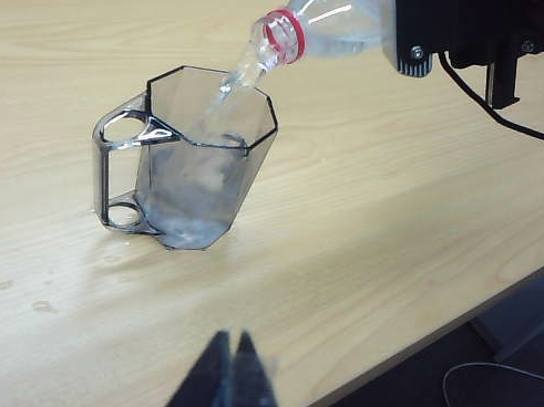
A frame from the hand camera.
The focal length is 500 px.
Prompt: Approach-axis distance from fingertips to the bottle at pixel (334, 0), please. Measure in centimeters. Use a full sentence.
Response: The bottle at pixel (334, 0) lies ahead of the gripper tips, along the gripper axis, by 24 cm.

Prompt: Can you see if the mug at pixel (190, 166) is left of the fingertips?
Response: yes

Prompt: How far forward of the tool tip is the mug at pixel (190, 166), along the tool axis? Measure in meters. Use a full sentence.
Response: The forward distance from the fingertips along the gripper's pointing direction to the mug at pixel (190, 166) is 0.18 m.

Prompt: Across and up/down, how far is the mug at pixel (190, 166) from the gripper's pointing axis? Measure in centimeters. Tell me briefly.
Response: You'd move 4 cm left and 7 cm down.

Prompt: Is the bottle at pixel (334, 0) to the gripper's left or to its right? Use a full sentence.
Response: The bottle at pixel (334, 0) is positioned to the gripper's right.

